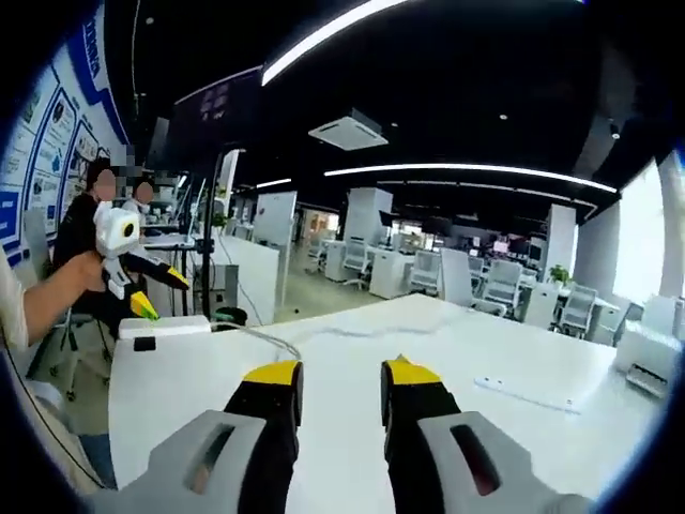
Input: Looking at this photo, is point (x=462, y=226) farther from the camera than the power strip @ (x=163, y=327)? (yes/no)
Output: yes
Input: Figure out whether point (x=376, y=242) or point (x=248, y=78) is nearer the camera.
Output: point (x=248, y=78)
Input: Is point (x=338, y=259) or is point (x=485, y=343) the farther one from the camera?
Output: point (x=338, y=259)
Input: From the camera, how far is point (x=373, y=179) (feet)? Leave out the unit.
Output: 16.2
Input: Say the depth of point (x=325, y=220). In feet, please. Leave out the unit.
Output: 16.6
